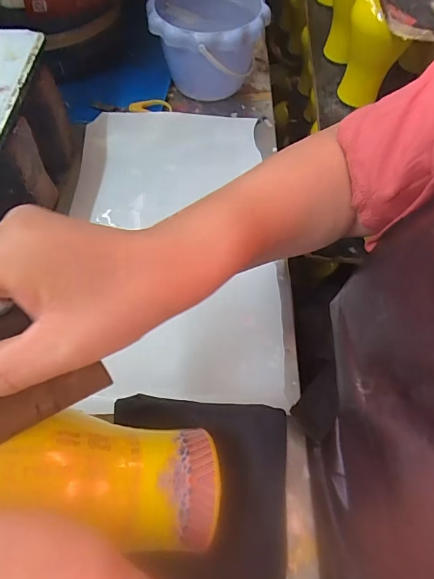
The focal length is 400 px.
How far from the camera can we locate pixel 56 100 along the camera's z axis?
17.22 inches

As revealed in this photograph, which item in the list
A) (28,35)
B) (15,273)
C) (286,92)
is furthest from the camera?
(286,92)

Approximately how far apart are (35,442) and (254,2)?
610 millimetres

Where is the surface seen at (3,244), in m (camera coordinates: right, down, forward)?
(-0.086, -0.019, 0.162)

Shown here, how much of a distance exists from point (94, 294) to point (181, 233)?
0.064m

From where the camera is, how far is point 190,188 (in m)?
0.549

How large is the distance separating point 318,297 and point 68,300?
0.322m

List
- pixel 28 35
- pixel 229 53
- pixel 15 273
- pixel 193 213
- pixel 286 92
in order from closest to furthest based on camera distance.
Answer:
1. pixel 15 273
2. pixel 193 213
3. pixel 28 35
4. pixel 229 53
5. pixel 286 92

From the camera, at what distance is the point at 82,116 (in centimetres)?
54.4

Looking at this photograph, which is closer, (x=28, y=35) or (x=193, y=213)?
(x=193, y=213)

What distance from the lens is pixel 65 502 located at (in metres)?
0.225

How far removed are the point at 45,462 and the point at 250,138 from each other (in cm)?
45.6

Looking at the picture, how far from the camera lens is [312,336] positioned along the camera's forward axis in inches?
16.68

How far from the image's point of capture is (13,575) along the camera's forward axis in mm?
162

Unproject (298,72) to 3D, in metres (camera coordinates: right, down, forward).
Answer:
(0.242, -0.648, 1.139)

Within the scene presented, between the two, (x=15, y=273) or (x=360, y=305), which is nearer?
(x=15, y=273)

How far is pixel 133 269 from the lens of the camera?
0.603 feet

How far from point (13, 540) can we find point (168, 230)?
0.152 metres

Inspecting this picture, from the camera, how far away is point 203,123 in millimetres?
530

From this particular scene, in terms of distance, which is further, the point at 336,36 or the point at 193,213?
the point at 336,36

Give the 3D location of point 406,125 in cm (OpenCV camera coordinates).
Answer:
(12.4, -10.8, 25.4)

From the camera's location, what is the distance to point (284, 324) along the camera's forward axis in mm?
415

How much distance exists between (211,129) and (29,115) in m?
0.234
